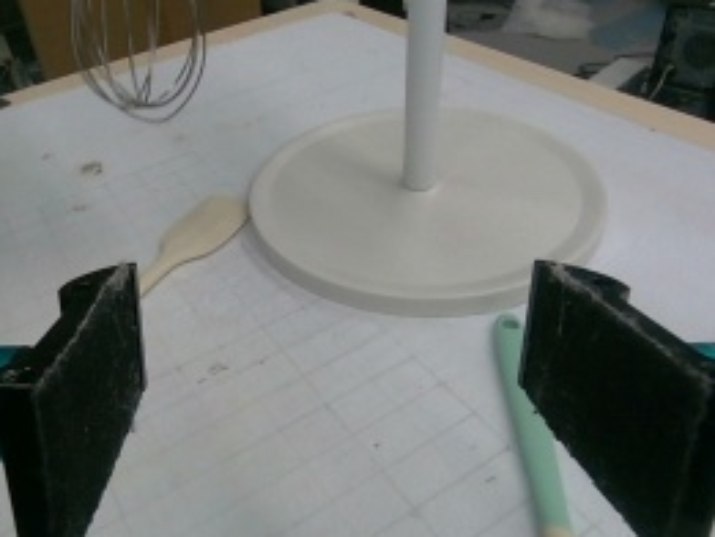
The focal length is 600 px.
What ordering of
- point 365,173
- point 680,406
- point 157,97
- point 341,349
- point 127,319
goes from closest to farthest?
point 680,406 < point 127,319 < point 341,349 < point 365,173 < point 157,97

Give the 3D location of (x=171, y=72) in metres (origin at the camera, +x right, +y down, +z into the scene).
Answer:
(-0.186, -0.195, 0.574)

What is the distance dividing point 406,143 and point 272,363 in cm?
15.3

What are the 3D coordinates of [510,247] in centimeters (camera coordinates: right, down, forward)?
(7.7, -1.0, 31.8)

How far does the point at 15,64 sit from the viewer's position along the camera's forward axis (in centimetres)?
196.3

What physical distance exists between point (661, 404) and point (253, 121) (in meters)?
0.437

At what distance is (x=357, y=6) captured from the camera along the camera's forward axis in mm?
725

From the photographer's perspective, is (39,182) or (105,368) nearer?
(105,368)

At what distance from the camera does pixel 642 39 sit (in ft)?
7.361

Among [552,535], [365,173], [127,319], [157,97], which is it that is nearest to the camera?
[127,319]

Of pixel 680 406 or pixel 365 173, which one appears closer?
pixel 680 406

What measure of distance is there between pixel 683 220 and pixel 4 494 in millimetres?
365

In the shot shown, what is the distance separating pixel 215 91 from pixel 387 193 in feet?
0.804

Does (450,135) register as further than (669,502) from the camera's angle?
Yes

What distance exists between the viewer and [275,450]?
23.8cm

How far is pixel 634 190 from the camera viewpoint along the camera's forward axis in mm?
377

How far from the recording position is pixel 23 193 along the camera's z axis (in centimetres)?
40.6

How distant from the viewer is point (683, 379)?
7.4 centimetres

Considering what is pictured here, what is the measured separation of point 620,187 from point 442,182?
4.17 inches

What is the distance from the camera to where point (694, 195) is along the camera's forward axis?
371 mm

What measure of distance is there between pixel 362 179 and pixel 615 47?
2145 millimetres

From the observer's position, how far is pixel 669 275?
316mm

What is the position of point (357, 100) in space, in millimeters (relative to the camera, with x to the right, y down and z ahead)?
(-2, -138, 494)
